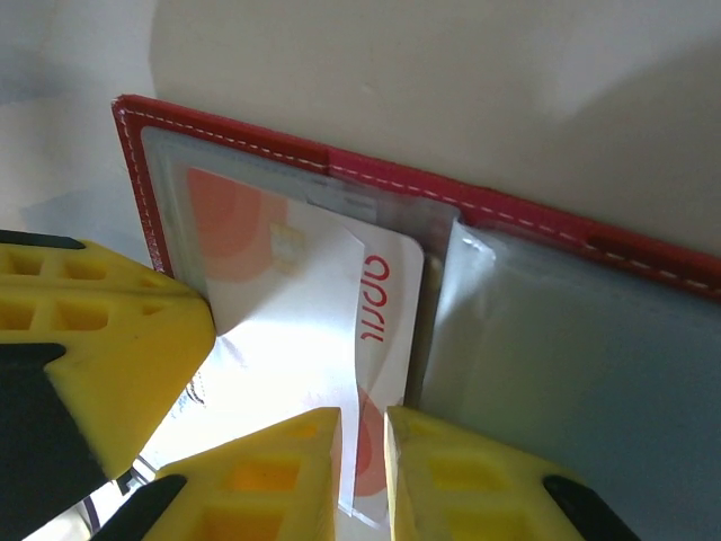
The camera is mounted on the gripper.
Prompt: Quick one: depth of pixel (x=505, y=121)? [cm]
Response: 6.0 cm

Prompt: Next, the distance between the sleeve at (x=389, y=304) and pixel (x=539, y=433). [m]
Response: 0.033 m

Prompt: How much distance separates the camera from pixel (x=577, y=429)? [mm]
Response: 71 mm

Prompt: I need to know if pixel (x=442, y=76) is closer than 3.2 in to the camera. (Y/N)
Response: Y

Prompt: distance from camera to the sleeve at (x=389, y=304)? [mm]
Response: 79 mm

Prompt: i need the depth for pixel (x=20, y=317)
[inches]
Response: 3.6 in

